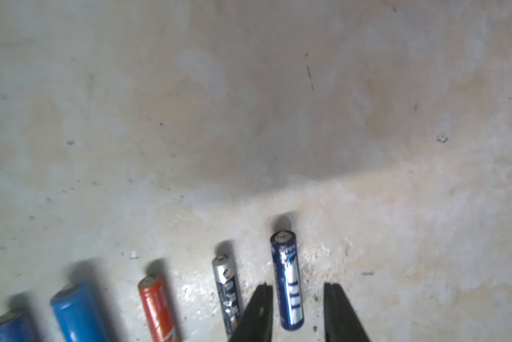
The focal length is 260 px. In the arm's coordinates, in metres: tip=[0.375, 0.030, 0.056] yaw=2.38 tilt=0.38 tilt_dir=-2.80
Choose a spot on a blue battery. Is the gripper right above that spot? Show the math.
Blue battery: at (73, 303)
Spot straight below the gripper: (276, 255)
Error right in the picture ≈ -0.089 m
Error up in the picture ≈ -0.013 m
Picture right, in the arm's axes = (cos(yaw), sin(yaw)) = (cos(2.38), sin(2.38)) = (-0.724, 0.690)
Picture up, in the arm's axes = (-sin(yaw), cos(yaw)) = (-0.690, -0.724)
Move = error right × picture right + error up × picture up = -0.089 × (-0.724, 0.690) + (-0.013) × (-0.690, -0.724) = (0.073, -0.052) m
New position = tip + move = (0.375, 0.030) + (0.073, -0.052) = (0.448, -0.022) m
Length of the move = √(0.073² + (-0.052)²) = 0.090 m
Lined up (within 0.02 m)? 0.090 ≥ 0.02, so no
